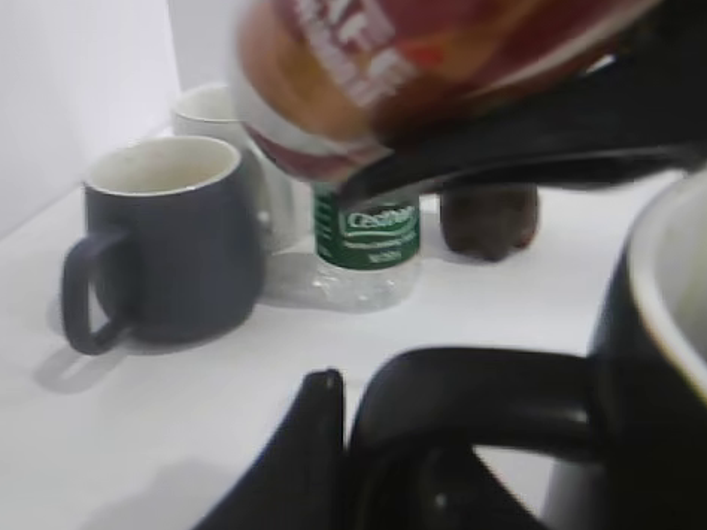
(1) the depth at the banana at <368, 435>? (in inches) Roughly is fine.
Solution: Banana not visible.
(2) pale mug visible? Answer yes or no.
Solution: Yes.
